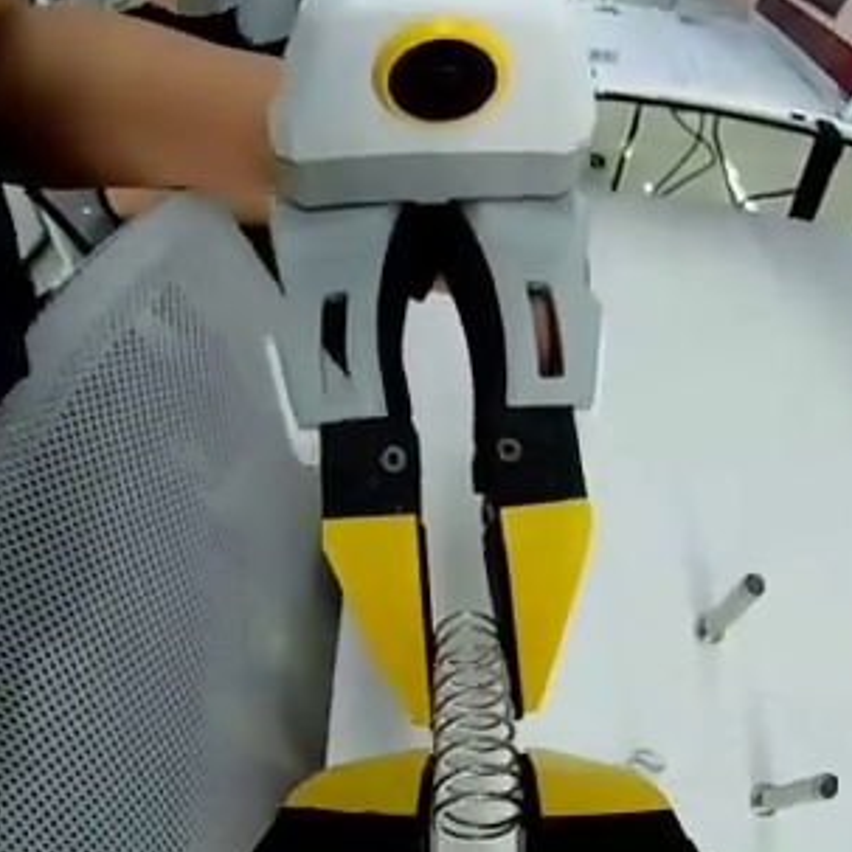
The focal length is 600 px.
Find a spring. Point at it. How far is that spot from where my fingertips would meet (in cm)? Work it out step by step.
Where the fingertips would meet: at (474, 764), depth ≈ 12.5 cm
Spring: at (479, 721), depth ≈ 12.0 cm
Forward = object depth − fingertip depth = 12.0 − 12.5 = -0.5 cm
Right of the fingertips ≈ 0.1 cm
Down from the fingertips ≈ -1.3 cm
Distance = √(forward² + right² + down²) = √((-0.5)² + 0.1² + (-1.3)²) = 1.4 cm
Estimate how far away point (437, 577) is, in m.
0.300
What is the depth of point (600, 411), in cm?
35.9
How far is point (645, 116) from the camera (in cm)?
239.4
